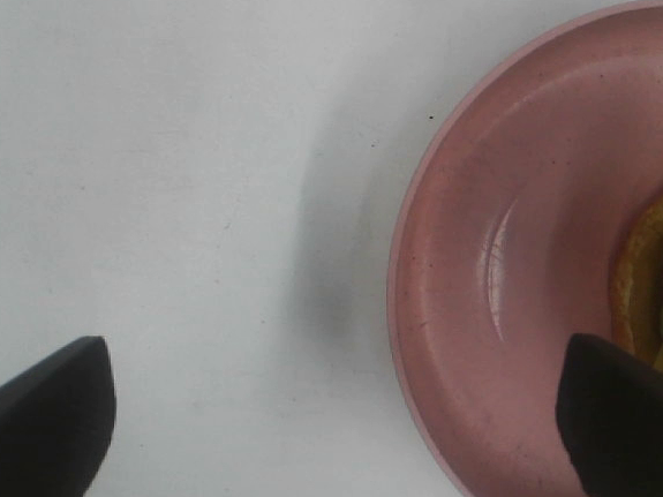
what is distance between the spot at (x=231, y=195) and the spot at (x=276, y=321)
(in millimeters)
54 millimeters
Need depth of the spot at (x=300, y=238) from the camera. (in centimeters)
23.2 centimeters
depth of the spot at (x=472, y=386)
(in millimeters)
233 millimeters
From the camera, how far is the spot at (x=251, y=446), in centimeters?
23.5 centimeters
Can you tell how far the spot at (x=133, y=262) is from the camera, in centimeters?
23.1 centimeters
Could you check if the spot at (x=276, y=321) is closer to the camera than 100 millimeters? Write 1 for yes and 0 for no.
0
